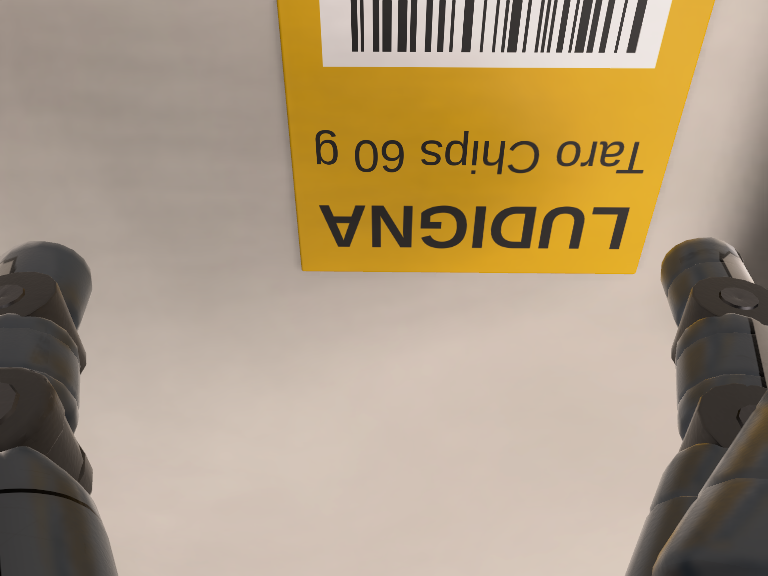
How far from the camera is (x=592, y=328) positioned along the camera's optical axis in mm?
242

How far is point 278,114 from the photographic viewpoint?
0.193 metres

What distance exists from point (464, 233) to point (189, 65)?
10.9 centimetres

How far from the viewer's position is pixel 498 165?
200mm

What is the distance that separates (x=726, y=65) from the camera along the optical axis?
0.182 m

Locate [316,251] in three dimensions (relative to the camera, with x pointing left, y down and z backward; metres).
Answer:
(0.026, -0.014, -0.220)

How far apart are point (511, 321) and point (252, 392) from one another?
0.121 metres

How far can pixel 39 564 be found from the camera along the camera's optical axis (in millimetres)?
66

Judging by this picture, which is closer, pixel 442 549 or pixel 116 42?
pixel 116 42

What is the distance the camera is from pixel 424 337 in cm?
24.6

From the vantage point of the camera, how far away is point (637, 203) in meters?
0.207

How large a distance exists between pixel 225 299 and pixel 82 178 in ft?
0.224

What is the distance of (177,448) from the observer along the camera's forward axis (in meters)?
0.288

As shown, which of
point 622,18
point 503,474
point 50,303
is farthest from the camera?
point 503,474

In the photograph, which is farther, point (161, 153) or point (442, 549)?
point (442, 549)

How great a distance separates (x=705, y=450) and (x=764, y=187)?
16.4 centimetres

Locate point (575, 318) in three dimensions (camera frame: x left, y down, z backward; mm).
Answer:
(-79, 13, -239)

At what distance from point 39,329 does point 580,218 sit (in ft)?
0.570

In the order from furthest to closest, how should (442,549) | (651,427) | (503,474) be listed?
1. (442,549)
2. (503,474)
3. (651,427)

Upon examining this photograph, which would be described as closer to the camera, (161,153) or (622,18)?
(622,18)

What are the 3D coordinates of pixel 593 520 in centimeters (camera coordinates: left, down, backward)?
(-11.4, 12.7, -31.6)

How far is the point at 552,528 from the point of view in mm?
321
